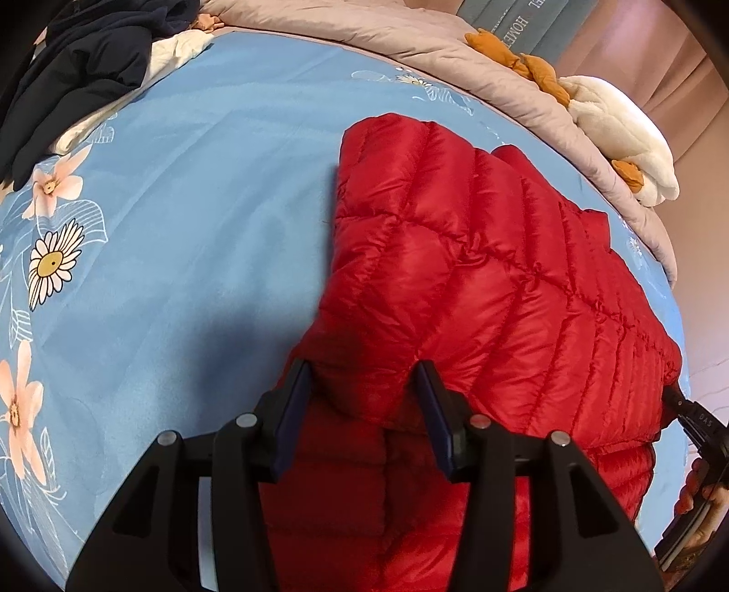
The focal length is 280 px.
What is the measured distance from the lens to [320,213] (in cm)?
16.7

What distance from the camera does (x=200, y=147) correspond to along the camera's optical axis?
0.164m

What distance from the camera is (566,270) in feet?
0.384

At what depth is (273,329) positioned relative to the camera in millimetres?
130

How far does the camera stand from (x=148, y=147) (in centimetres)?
15.2

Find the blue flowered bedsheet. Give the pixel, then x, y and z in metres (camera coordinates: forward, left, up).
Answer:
(182, 227), at (0.136, 0.109, 0.042)

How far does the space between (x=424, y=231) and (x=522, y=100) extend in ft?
1.676

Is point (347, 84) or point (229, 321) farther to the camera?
point (347, 84)

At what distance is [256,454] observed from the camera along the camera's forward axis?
0.064m

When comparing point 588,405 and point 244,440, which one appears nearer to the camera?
point 244,440

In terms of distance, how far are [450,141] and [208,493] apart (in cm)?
20.4

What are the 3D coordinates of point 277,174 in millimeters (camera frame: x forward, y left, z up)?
(172, 60, 85)

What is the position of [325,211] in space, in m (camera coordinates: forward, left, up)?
(0.169, 0.025, 0.055)

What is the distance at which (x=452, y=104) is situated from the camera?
0.320m

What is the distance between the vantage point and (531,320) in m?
0.107

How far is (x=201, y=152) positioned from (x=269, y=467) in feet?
0.687

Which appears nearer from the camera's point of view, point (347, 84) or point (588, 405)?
point (588, 405)

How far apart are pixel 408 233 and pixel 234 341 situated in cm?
9.2
